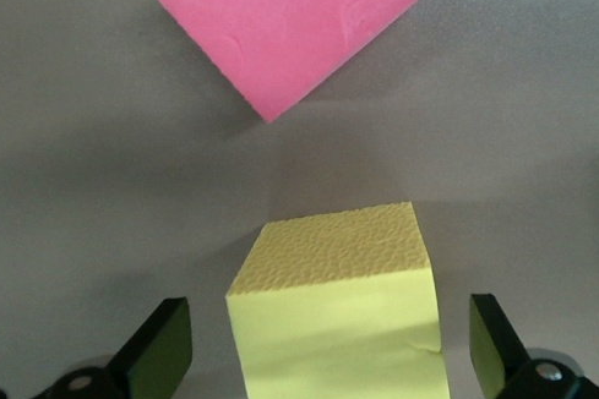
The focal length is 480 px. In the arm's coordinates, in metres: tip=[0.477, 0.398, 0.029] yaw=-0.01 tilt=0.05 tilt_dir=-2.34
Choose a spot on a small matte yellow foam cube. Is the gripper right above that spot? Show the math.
Small matte yellow foam cube: pixel (332, 306)
Where the gripper would land: (330, 304)
Error right in the picture ~ 0.004 m
Error up in the picture ~ 0.014 m
Picture right, in the arm's axes = (cos(yaw), sin(yaw)) = (cos(-0.01), sin(-0.01)) = (1.000, -0.010)
Picture up, in the arm's axes = (-sin(yaw), cos(yaw)) = (0.010, 1.000)
Move = error right * picture right + error up * picture up = 0.004 * (1.000, -0.010) + 0.014 * (0.010, 1.000) = (0.004, 0.014) m
Target = tip + move = (0.477, 0.398) + (0.004, 0.014) = (0.481, 0.412) m
Length of the move = sqrt(0.004**2 + 0.014**2) = 0.015 m
Lined up (within 0.02 m)? 0.015 < 0.02, so yes
